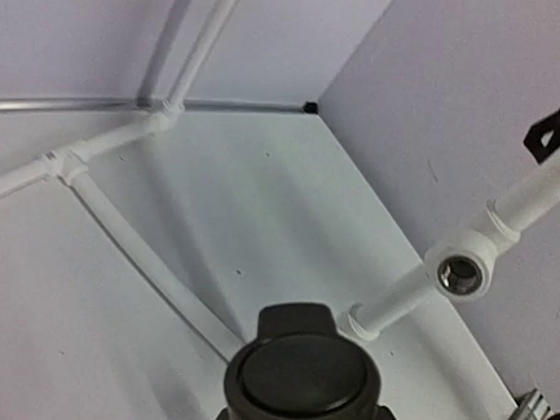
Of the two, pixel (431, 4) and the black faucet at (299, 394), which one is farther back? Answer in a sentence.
For pixel (431, 4) versus the black faucet at (299, 394), the deeper object is pixel (431, 4).

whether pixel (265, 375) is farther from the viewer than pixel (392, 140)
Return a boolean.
False

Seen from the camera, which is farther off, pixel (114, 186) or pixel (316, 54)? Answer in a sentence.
Of pixel (114, 186) and pixel (316, 54), the camera is farther from pixel (316, 54).

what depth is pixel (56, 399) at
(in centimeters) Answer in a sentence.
Pixel (56, 399) lies at roughly 35.0 centimetres from the camera.

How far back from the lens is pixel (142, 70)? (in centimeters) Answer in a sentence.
From the lens, pixel (142, 70) is about 65.6 centimetres away.

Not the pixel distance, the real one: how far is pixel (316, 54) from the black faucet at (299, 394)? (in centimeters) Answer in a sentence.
The estimated distance from the black faucet at (299, 394) to pixel (316, 54) is 83.9 centimetres.

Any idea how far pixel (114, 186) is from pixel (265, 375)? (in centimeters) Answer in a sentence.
Pixel (265, 375) lies at a distance from pixel (114, 186) of about 52.7 centimetres.

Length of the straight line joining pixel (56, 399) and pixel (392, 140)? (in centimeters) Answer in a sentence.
distance from pixel (56, 399) to pixel (392, 140) is roughly 71.3 centimetres

